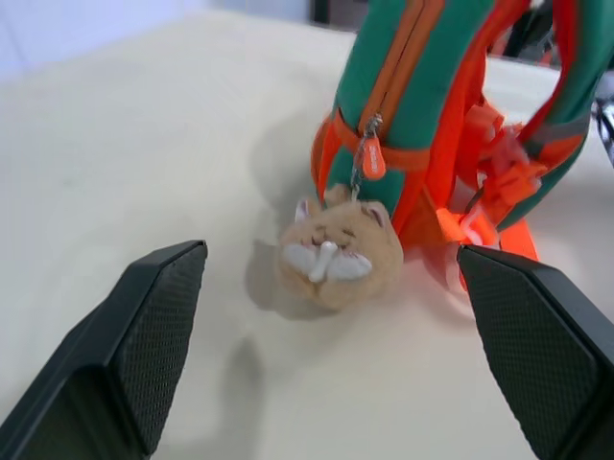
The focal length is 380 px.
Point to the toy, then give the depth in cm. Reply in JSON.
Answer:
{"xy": [335, 254], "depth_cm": 19.5}

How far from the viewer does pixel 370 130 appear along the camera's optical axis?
0.195m

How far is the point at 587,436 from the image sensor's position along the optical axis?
0.061 meters

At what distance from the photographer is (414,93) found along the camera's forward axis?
18.3cm

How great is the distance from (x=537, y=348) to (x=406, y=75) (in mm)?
145

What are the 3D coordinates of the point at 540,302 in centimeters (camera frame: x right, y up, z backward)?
(4.4, -1.3, -7.0)

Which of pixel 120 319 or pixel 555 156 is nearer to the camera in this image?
pixel 120 319

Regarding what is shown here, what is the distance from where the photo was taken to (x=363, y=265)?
0.193 m

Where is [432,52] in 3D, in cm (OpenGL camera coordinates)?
(5.7, 8.2, -17.2)

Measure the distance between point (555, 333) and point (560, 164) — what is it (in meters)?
0.222

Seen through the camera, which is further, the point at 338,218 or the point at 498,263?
the point at 338,218

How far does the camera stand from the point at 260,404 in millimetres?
188

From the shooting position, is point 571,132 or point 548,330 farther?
point 571,132

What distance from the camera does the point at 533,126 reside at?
9.25 inches

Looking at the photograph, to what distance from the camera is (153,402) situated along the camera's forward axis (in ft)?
0.231

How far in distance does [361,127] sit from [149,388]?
0.544 ft

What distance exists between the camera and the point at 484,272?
0.305 ft
